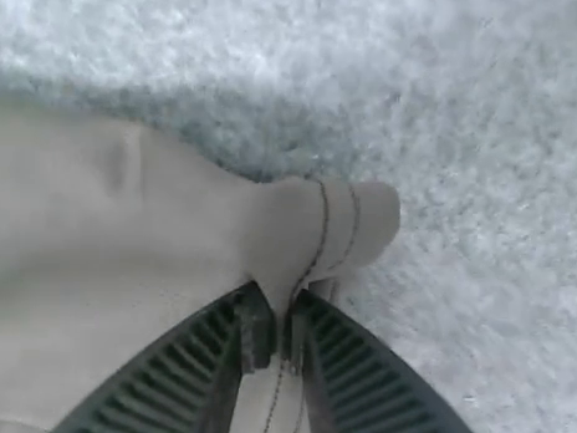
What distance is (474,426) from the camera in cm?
18.3

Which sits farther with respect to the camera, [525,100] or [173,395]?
[525,100]

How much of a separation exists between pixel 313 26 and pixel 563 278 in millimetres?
103

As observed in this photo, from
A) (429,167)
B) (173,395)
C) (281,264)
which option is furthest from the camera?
(429,167)

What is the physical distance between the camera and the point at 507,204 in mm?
157

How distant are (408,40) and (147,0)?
6.6 cm

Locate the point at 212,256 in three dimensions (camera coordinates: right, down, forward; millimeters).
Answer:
(-19, 10, 139)

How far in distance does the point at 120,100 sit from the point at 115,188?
2.9cm

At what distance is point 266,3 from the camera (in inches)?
5.52

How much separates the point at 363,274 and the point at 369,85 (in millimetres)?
55

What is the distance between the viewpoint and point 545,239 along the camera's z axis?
160 millimetres

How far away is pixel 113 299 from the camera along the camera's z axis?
0.14 m

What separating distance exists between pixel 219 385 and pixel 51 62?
95mm

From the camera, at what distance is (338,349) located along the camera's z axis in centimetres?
10.8

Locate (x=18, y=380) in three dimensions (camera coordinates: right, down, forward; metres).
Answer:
(-0.073, 0.044, 0.155)

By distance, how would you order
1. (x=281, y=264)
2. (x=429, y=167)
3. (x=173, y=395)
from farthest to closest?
1. (x=429, y=167)
2. (x=281, y=264)
3. (x=173, y=395)

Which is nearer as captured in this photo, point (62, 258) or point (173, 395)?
point (173, 395)

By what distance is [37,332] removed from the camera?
150 millimetres

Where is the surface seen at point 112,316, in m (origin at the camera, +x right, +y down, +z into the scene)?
(-0.045, 0.026, 0.147)

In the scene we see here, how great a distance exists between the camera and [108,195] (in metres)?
0.13

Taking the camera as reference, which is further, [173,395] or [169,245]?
[169,245]

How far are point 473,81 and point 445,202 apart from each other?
0.110ft

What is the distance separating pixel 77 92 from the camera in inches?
5.84
